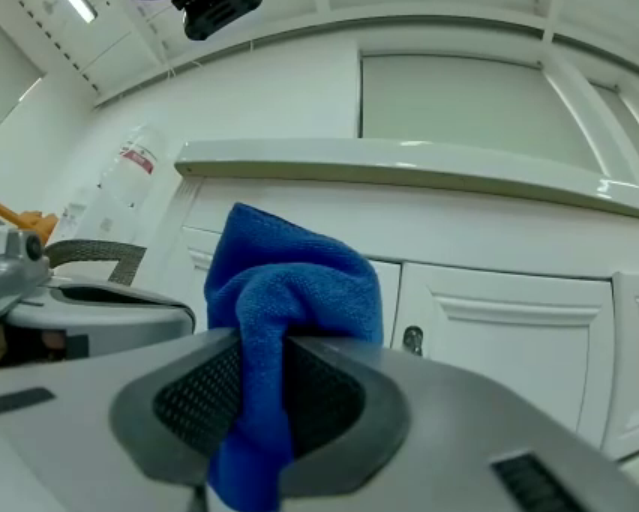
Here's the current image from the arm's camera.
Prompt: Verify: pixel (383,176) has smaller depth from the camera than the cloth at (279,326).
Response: No

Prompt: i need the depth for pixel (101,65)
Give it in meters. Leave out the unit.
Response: 1.482

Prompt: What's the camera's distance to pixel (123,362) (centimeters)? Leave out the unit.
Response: 5.5

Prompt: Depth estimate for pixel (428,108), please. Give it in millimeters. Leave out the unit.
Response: 1159

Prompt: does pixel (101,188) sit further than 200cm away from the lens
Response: No

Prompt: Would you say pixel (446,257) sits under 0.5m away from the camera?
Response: Yes

